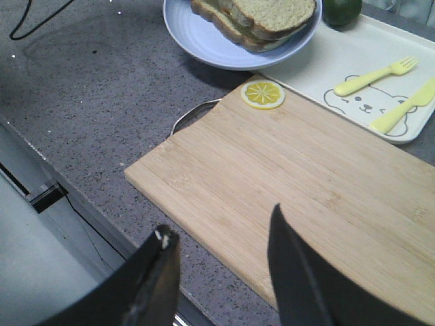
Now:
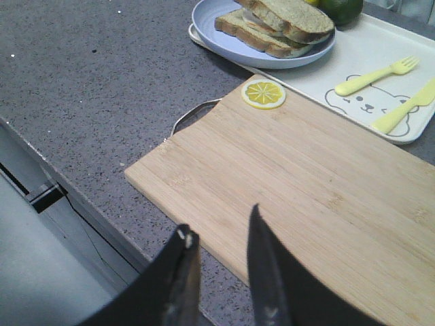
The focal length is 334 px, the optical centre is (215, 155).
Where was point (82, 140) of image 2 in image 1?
[82, 140]
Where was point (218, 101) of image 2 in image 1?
[217, 101]
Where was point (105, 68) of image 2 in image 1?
[105, 68]
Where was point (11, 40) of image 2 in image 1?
[12, 41]
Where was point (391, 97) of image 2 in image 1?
[389, 97]
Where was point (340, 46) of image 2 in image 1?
[339, 47]
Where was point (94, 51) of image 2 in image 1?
[94, 51]
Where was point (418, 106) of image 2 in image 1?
[416, 106]
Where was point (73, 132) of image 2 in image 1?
[73, 132]
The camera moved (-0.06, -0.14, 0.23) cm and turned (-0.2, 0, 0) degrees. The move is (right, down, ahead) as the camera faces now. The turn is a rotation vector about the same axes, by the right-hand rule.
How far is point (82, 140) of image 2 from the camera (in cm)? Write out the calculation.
Same point in image 1: (82, 140)
Lens distortion: small
With the camera's turn undone = (82, 140) rotated by (0.2, 0, 0) degrees = (82, 139)
Parallax in y = 139 - 140 = -1 px, too small to triangulate
Depth ~ 40.5 cm
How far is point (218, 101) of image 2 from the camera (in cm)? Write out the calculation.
Same point in image 1: (217, 101)
Lens distortion: small
With the camera's turn undone = (217, 101) rotated by (0.2, 0, 0) degrees = (217, 100)
Parallax in x = 217 - 218 = -1 px, too small to triangulate
Depth ~ 44.5 cm
